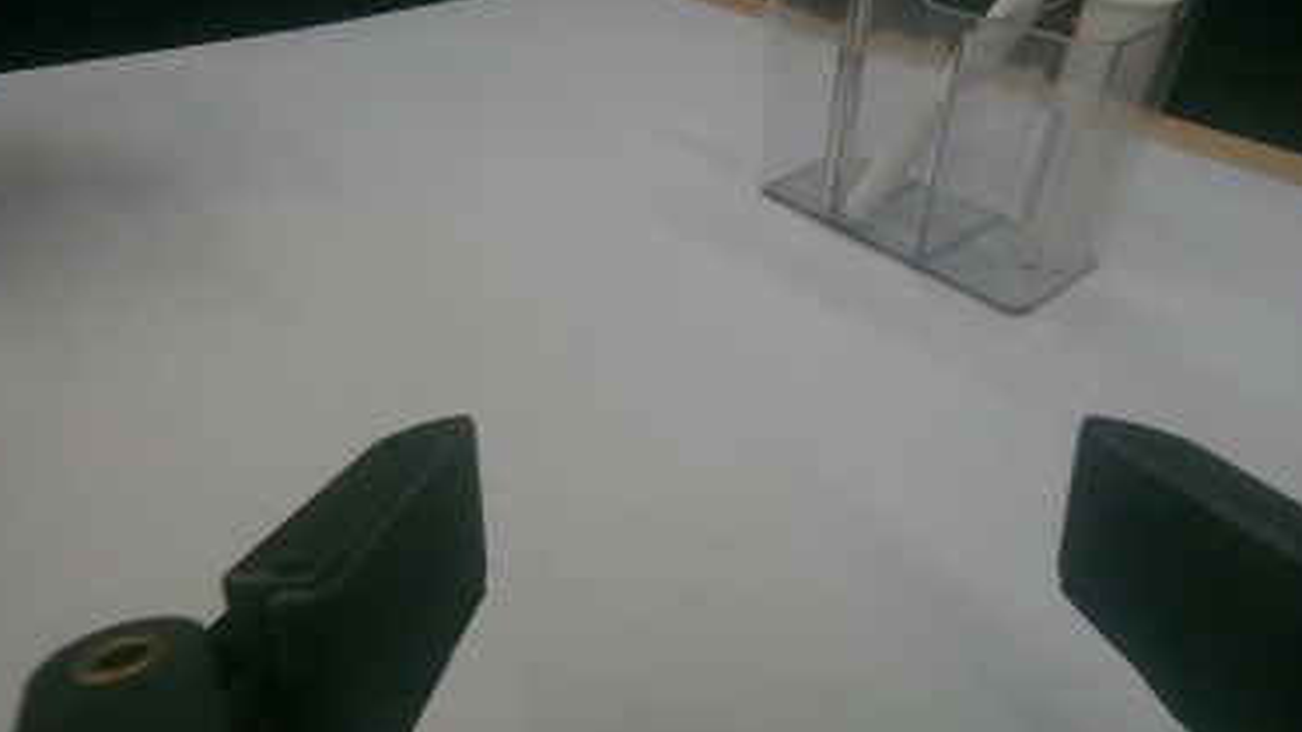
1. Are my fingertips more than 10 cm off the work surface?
No
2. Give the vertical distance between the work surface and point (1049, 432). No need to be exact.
0 cm
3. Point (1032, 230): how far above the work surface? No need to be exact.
3 cm
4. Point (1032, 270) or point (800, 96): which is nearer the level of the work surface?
Point (1032, 270)
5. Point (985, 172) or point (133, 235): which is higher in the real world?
Point (985, 172)
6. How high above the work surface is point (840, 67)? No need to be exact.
6 cm
